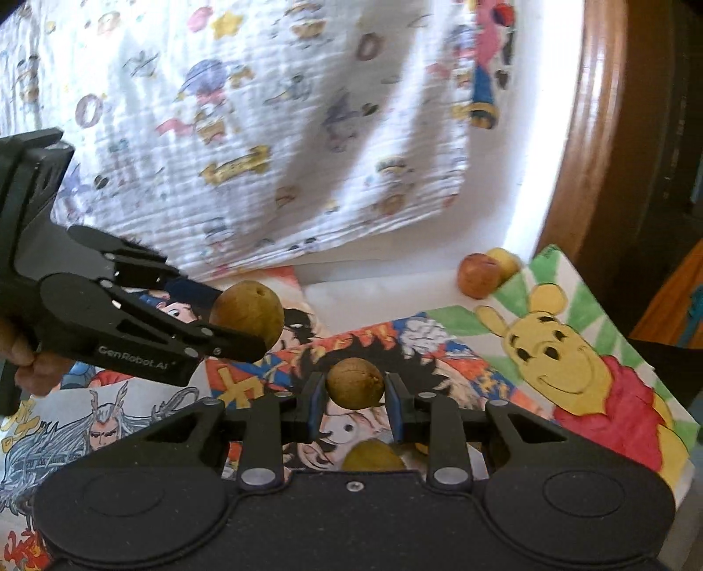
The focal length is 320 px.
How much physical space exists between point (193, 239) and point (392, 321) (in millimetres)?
242

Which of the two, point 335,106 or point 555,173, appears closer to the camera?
point 335,106

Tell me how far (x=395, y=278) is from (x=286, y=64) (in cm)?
31.8

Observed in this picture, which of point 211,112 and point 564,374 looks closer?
point 211,112

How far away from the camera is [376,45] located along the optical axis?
0.28m

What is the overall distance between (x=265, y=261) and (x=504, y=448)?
13.52 inches

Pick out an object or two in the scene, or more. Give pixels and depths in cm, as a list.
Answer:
- hanging white cartoon-printed cloth (264, 132): 27.7 cm

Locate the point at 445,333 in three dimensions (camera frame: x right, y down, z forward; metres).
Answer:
(0.105, 0.035, 0.368)

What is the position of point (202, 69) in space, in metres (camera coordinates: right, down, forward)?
(-0.138, -0.213, 0.219)

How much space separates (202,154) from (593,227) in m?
0.51

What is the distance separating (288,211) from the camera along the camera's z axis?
351mm

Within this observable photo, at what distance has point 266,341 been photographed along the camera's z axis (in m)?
0.21

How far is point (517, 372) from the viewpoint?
0.33 m

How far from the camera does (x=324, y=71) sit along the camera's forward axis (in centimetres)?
26.0

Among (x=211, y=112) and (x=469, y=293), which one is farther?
(x=469, y=293)

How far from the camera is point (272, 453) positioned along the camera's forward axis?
6.4 cm

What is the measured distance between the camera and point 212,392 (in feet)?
0.86

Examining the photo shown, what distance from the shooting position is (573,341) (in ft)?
1.24
